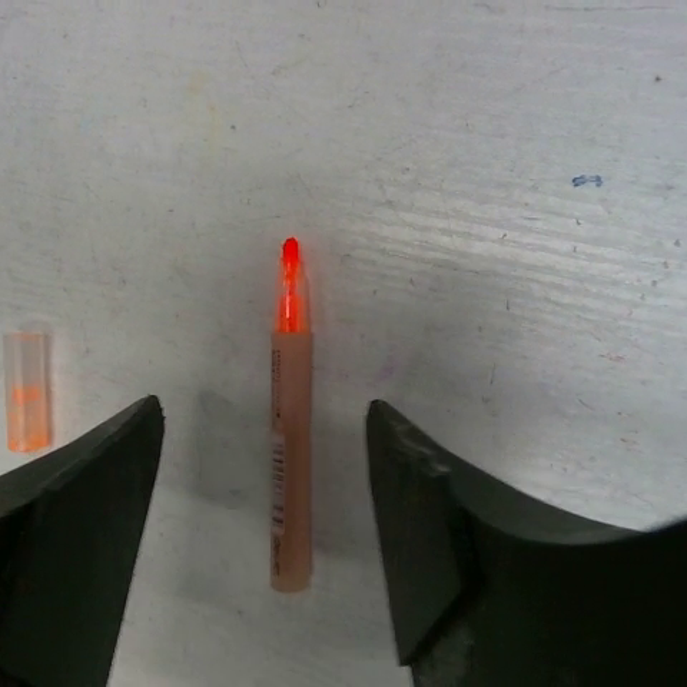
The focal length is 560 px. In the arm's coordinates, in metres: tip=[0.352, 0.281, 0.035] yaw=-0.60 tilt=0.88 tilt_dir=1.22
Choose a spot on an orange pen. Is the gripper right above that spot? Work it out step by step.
Orange pen: at (291, 344)
Where the gripper would land: (276, 408)
Gap right in the image ≈ 0.004 m
Gap up in the image ≈ 0.019 m
Image right, in the arm's axes = (cos(yaw), sin(yaw)) = (cos(-0.60), sin(-0.60)) = (0.825, -0.565)
Image up, in the arm's axes = (-sin(yaw), cos(yaw)) = (0.565, 0.825)
Move = gap right × image right + gap up × image up = 0.004 × (0.825, -0.565) + 0.019 × (0.565, 0.825) = (0.014, 0.013) m
New position = tip + move = (0.352, 0.281) + (0.014, 0.013) = (0.366, 0.294) m
Length of the move = √(0.014² + 0.013²) = 0.019 m
Lined up (within 0.02 m)? 0.019 < 0.02, so yes
